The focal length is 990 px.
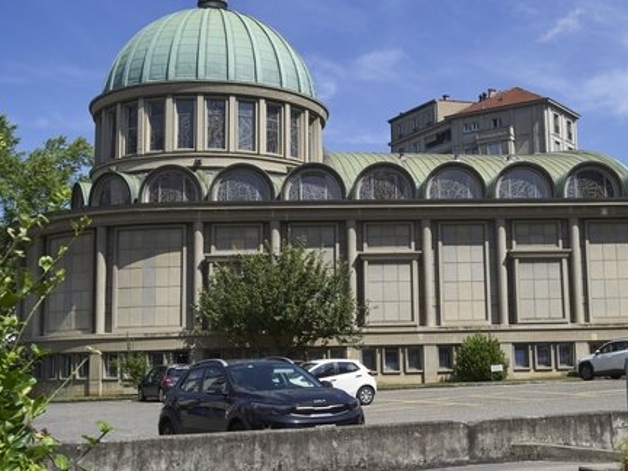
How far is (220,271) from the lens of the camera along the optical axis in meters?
45.5

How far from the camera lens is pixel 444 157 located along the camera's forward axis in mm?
55249

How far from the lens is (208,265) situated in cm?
4732

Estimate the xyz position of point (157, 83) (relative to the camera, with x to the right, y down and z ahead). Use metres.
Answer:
(-8.52, -8.30, 54.65)

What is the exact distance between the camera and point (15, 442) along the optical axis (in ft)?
10.9

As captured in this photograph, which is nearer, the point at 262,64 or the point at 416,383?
the point at 416,383

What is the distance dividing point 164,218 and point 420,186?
12.5 m

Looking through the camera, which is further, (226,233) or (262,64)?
(262,64)

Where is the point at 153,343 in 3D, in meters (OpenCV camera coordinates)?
(-7.39, 4.98, 46.80)

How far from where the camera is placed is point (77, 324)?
48.5 m

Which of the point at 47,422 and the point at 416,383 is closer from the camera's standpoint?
the point at 47,422

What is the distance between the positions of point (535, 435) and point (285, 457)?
409cm

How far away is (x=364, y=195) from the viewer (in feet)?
161

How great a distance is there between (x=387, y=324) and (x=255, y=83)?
53.4 ft

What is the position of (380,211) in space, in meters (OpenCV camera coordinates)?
(3.19, -1.16, 47.80)

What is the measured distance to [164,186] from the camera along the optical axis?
4954 cm

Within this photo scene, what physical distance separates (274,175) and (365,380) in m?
22.5

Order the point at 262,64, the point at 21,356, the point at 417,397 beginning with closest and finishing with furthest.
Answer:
the point at 21,356, the point at 417,397, the point at 262,64

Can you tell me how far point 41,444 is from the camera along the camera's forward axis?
11.5 ft

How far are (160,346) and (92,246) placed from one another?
6224 millimetres

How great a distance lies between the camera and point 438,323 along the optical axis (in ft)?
155

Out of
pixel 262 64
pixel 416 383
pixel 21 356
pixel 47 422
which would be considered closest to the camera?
pixel 21 356

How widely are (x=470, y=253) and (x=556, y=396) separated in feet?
60.2
